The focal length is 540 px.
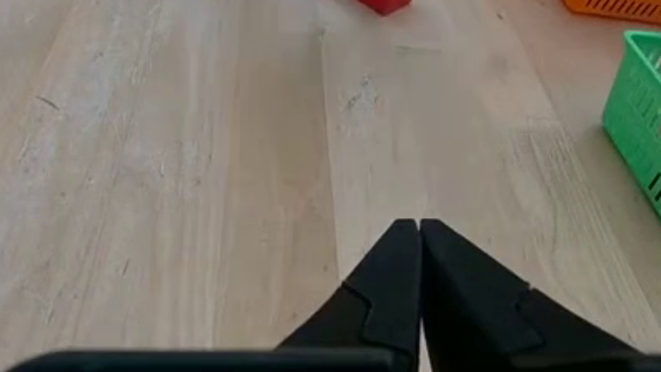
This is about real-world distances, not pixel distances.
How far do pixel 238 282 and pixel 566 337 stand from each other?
168 mm

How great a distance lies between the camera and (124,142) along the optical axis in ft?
0.826

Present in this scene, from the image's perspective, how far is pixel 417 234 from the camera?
0.098 metres

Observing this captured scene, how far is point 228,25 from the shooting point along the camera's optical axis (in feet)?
1.047

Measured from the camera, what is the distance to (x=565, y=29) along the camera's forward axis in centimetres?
37.7

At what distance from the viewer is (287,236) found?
23.3 centimetres

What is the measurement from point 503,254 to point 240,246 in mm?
115

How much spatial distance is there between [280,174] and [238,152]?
23mm

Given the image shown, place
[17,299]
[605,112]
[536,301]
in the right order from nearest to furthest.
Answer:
[536,301]
[17,299]
[605,112]

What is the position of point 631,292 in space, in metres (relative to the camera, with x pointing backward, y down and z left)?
(-0.237, 0.048, -0.135)

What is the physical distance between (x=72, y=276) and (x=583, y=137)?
0.265 m

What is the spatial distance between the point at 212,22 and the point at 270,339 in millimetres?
196

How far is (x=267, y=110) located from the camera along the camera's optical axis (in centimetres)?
27.9

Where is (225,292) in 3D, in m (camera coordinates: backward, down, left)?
(-0.212, 0.040, 0.039)

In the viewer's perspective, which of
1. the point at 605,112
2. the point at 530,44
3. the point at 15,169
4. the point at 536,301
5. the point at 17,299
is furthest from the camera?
the point at 530,44

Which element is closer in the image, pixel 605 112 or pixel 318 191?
pixel 318 191

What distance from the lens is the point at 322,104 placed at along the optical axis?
0.945ft

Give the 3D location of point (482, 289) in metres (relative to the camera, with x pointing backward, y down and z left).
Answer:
(-0.074, 0.014, -0.021)

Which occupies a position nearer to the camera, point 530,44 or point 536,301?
point 536,301

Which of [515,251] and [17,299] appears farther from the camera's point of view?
[515,251]

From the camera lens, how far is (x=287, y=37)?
1.054ft

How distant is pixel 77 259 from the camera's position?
212 millimetres

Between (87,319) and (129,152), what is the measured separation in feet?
0.261
